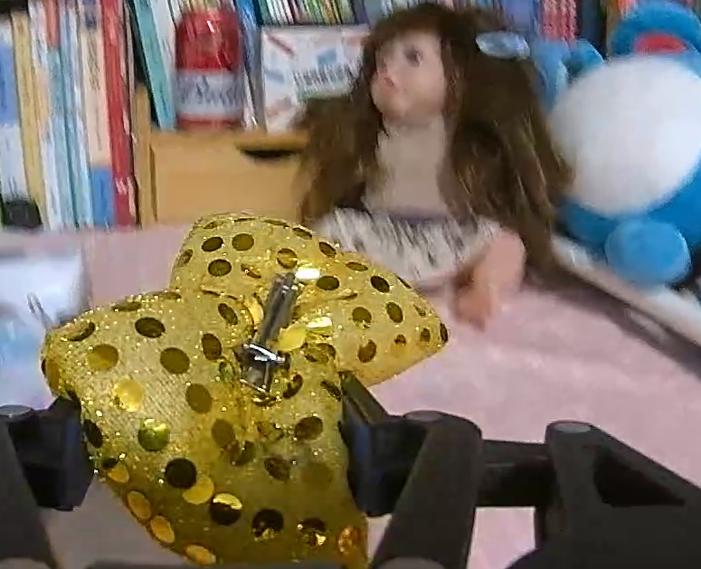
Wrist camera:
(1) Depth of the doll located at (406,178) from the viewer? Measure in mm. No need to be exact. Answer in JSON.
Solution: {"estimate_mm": 506}
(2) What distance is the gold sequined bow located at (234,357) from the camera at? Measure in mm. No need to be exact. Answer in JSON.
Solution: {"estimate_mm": 124}
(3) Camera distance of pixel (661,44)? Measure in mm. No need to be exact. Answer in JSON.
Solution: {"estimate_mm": 485}
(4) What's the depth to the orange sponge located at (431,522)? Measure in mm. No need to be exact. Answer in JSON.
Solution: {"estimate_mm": null}
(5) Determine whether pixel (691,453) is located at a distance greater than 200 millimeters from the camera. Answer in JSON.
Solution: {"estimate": true}
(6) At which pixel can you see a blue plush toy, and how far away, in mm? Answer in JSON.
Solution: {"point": [677, 168], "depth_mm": 396}
